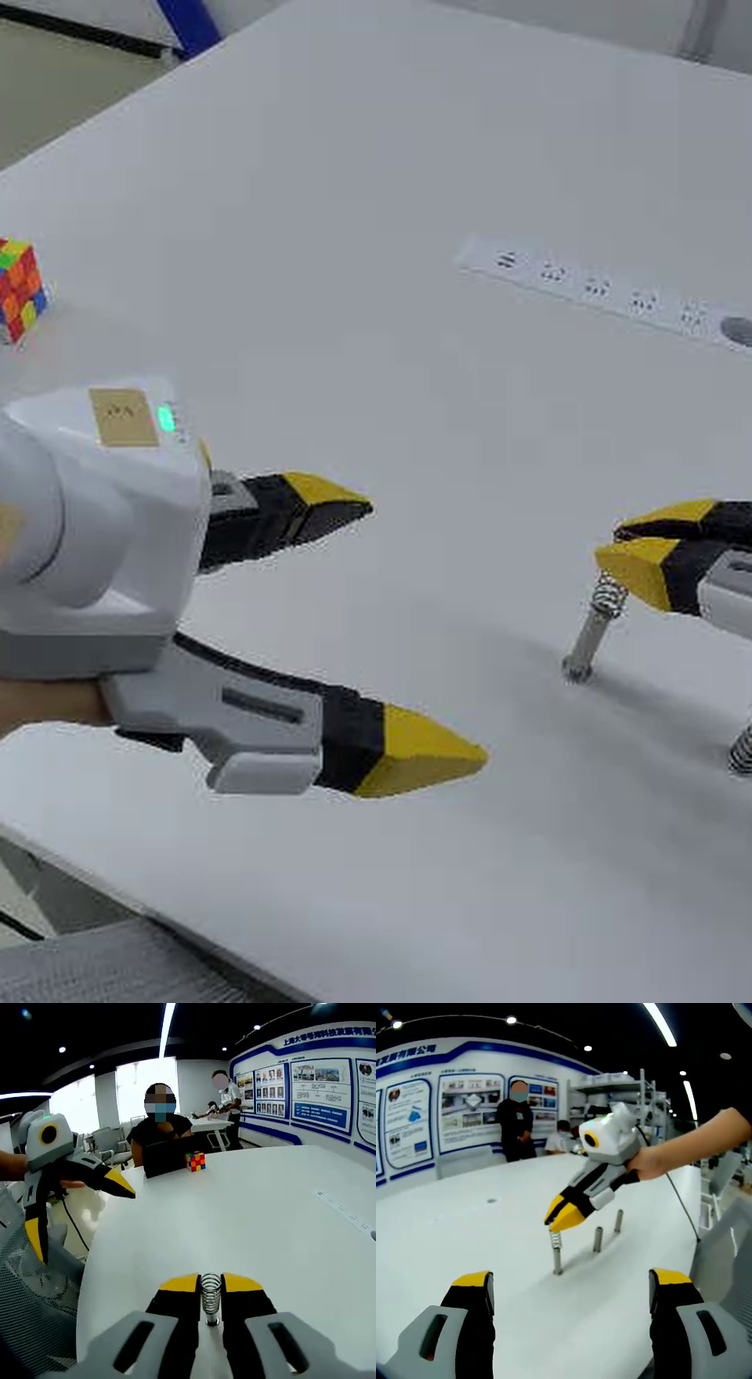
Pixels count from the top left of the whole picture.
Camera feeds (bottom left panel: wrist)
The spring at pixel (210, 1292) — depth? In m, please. Around 0.103 m.
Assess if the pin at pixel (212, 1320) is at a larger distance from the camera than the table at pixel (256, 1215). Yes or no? No
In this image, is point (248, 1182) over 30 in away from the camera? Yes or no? No
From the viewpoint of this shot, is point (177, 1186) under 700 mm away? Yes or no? Yes
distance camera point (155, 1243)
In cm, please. About 29.7 cm.
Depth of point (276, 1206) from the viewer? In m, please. Point (276, 1206) sits about 0.337 m away.
